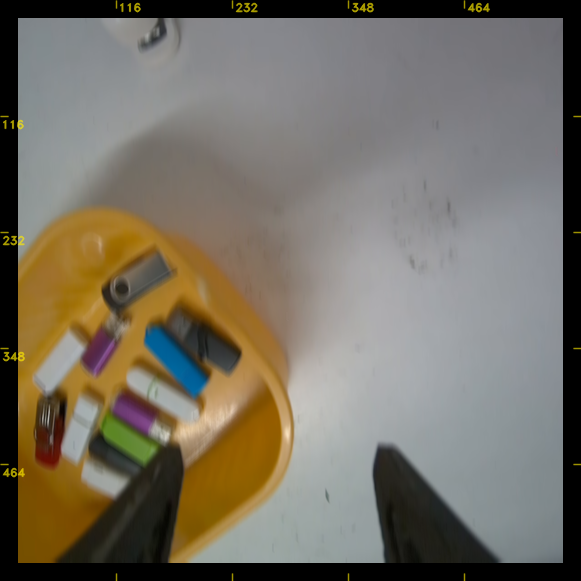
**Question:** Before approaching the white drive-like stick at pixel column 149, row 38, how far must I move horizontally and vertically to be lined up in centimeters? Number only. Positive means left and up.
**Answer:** (+7, +13)

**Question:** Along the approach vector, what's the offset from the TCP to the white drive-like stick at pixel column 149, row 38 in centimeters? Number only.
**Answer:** 15

